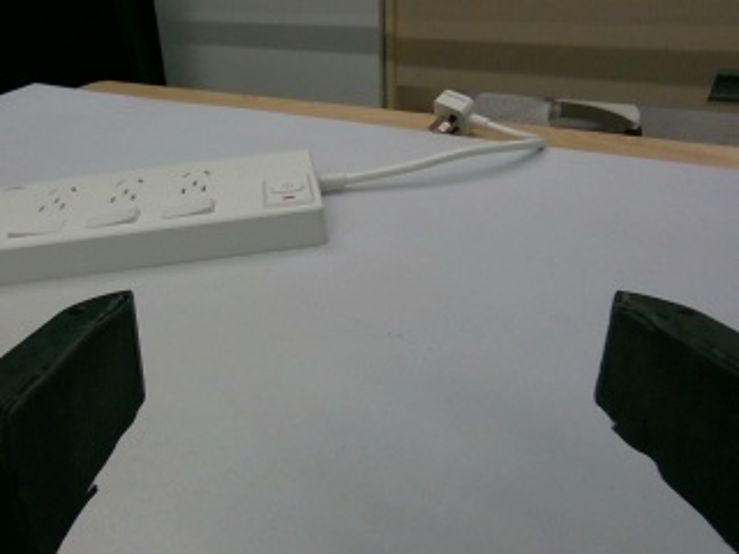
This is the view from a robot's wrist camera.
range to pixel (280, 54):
160.8 cm
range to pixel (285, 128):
44.5 cm
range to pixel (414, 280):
26.1 cm
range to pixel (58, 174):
38.8 cm
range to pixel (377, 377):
20.9 cm
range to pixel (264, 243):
28.4 cm
